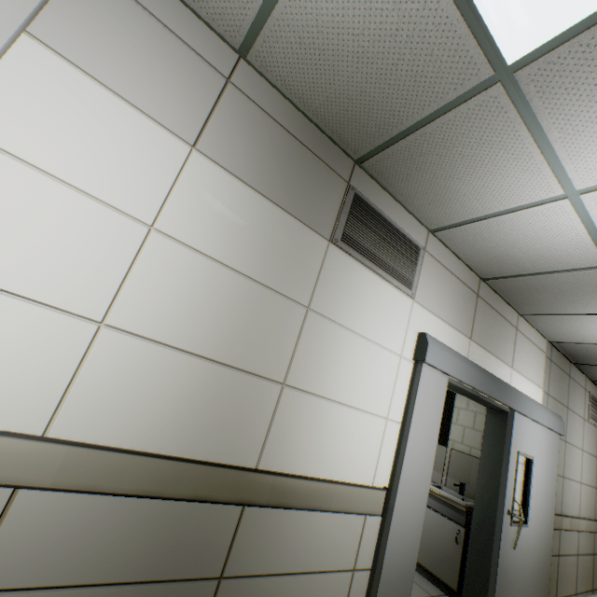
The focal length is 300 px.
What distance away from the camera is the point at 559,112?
151 centimetres

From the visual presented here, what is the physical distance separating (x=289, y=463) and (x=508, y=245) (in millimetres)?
2482

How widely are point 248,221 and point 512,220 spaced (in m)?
2.01

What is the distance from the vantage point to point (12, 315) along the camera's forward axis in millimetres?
1153

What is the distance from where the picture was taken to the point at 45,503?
3.85ft

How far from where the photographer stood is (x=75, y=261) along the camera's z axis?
1272mm

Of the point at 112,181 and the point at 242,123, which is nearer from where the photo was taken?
the point at 112,181

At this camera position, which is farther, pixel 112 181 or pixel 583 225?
pixel 583 225

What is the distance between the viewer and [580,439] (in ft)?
15.6

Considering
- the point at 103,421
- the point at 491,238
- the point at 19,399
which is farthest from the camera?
the point at 491,238

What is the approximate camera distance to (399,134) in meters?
1.92

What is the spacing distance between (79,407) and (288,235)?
1366mm

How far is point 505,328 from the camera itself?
11.5ft

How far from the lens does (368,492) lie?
207cm

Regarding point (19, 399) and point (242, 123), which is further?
point (242, 123)

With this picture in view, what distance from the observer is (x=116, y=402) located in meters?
1.32

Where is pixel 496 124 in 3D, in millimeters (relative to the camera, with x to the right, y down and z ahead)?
(1101, -966, 1657)

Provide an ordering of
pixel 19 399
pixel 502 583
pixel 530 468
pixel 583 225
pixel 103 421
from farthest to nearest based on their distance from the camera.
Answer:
pixel 530 468 → pixel 502 583 → pixel 583 225 → pixel 103 421 → pixel 19 399

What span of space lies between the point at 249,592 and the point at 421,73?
9.48ft

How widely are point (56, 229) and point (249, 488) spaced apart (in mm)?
1537

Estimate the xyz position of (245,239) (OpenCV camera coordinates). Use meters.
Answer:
(-0.30, -0.34, 1.72)

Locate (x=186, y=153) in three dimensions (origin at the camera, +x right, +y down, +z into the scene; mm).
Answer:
(-588, -758, 1561)

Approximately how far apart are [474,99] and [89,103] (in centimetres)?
189
